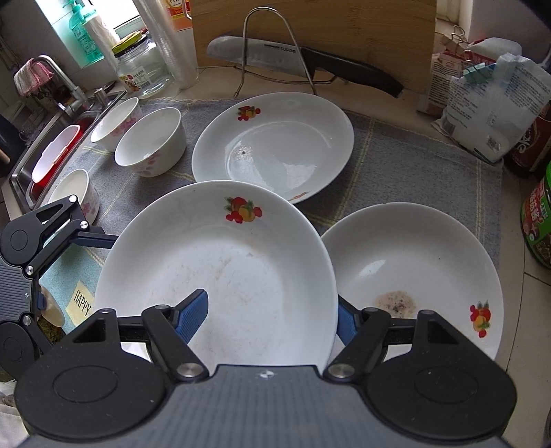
Operator: What's the 3D distance the towel-covered worktop located at (413, 162) to pixel (292, 88) in cm?
Robot: 21.8
Operator: What's the depth to the towel-covered worktop located at (413, 162) in cm?
Robot: 24.6
Operator: Using depth, how far is pixel (152, 206) from pixel (447, 105) in cm?
Robot: 32.9
Operator: What's the distance to pixel (390, 398) from the camera position in cm?
Robot: 4.2
Operator: Pixel (155, 126) and pixel (152, 206): which of them is farther from the lens?
Robot: pixel (155, 126)
Operator: Can you tell me whether pixel (447, 105) or pixel (292, 88) is closer to the camera?
Robot: pixel (447, 105)
Operator: Camera distance of pixel (115, 142) in cm?
Robot: 34.8
Operator: How far does pixel (61, 230) lie from the point of view of this shot in cm?
Robot: 15.4
